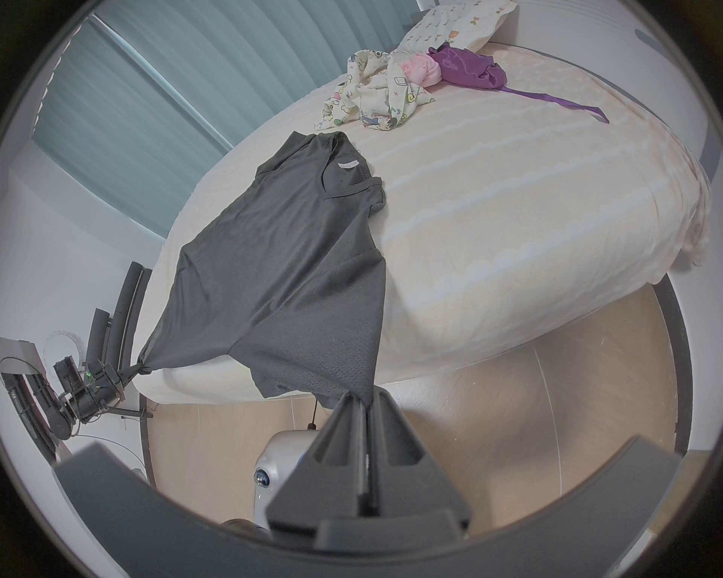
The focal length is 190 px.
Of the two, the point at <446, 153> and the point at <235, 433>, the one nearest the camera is the point at <446, 153>.
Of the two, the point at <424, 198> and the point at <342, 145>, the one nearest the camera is the point at <424, 198>.
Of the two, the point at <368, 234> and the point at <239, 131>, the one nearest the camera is the point at <368, 234>.
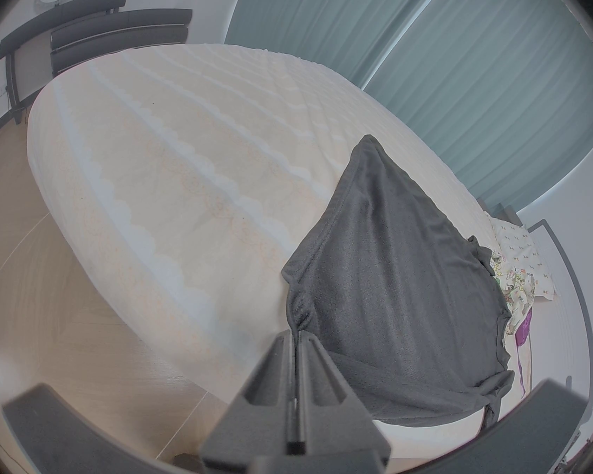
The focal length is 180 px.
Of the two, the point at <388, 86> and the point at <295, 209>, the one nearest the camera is the point at <295, 209>.
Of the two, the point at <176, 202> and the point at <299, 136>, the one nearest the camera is the point at <176, 202>.
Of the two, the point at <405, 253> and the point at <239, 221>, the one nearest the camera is the point at <239, 221>.
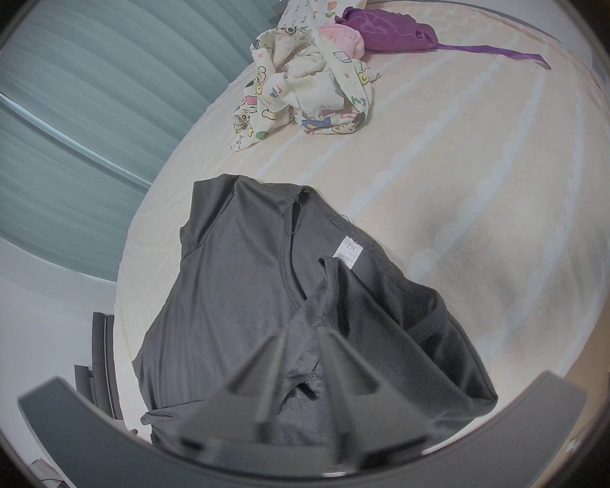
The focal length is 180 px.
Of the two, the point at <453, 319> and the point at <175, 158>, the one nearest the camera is the point at <453, 319>.
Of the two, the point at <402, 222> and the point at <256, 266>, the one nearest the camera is the point at <402, 222>.
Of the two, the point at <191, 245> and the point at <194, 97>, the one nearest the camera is the point at <191, 245>.
